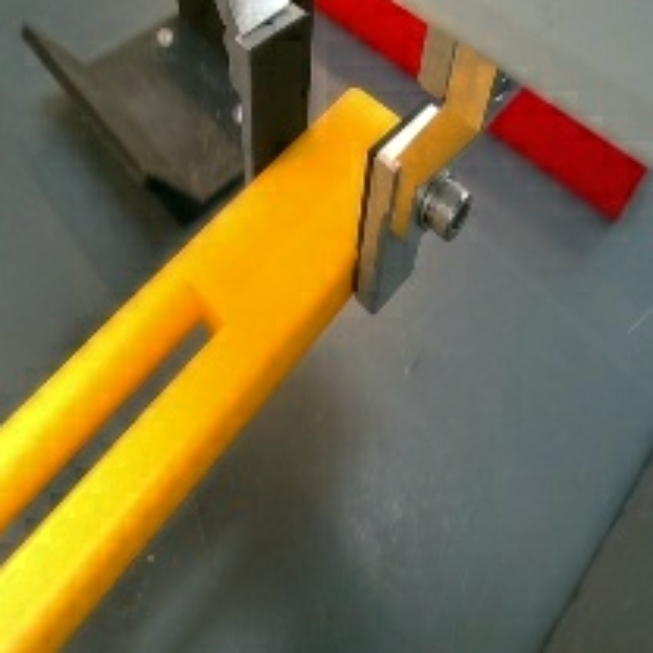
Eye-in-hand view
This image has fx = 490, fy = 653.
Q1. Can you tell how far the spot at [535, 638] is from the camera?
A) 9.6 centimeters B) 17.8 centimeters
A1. B

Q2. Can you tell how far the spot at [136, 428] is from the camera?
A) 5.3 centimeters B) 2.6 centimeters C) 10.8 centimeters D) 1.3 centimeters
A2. C

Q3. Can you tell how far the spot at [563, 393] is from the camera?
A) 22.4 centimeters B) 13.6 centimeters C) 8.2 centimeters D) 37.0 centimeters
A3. A

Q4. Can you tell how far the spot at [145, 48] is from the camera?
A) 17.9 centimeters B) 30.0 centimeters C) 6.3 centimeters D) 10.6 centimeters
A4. B

